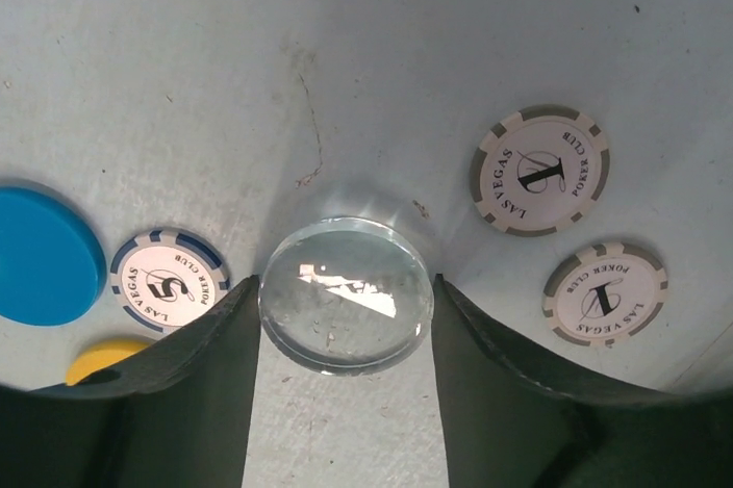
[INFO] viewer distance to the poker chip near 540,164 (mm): 131
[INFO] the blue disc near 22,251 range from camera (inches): 5.7
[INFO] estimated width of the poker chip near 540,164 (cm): 4.0
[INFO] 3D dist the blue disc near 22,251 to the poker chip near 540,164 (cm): 16.5
